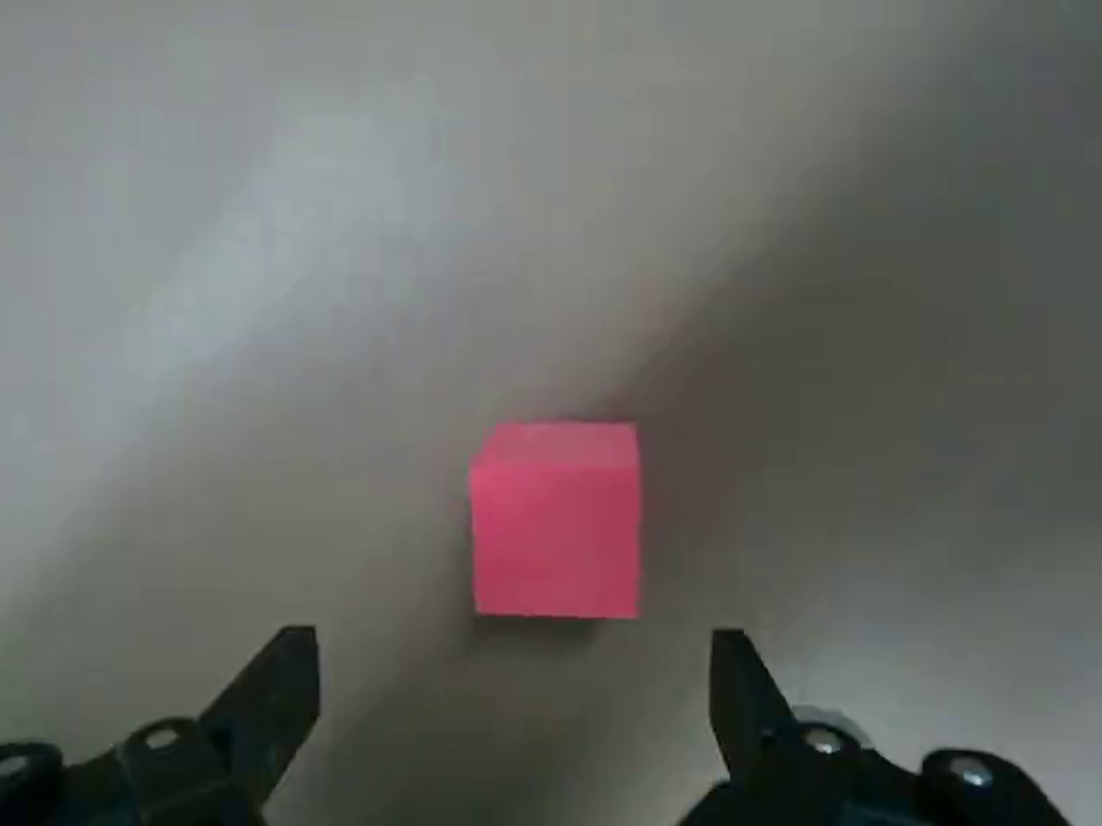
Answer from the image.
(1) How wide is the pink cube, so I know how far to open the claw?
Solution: roughly 57 millimeters
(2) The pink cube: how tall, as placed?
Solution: roughly 65 millimeters
